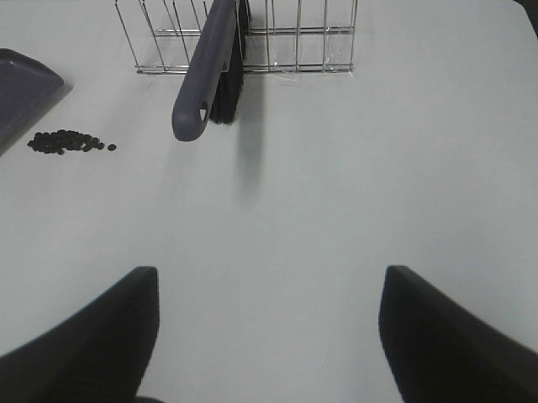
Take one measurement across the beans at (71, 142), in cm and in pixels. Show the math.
Actual size ≈ 9.3 cm
Edge pixels: (28, 142), (102, 142)
Size in the image = 102 - 28 = 74 px
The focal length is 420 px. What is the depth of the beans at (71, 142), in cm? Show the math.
Depth = focal length * actual size / size in the image = 420 * 9.3 / 74 = 52.8 cm
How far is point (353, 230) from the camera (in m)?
0.442
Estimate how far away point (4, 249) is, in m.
0.453
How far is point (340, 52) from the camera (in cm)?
58.9
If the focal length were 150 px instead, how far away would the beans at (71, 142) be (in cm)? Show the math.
Depth = focal length * actual size / size in the image = 150 * 9.3 / 74 = 18.9 cm
